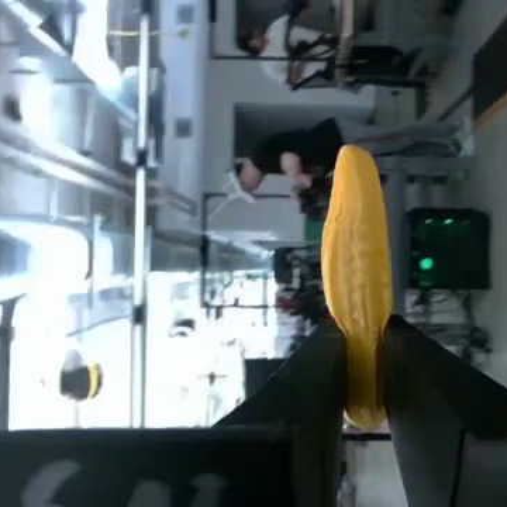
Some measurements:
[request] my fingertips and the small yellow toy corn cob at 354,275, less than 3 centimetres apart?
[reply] Yes.
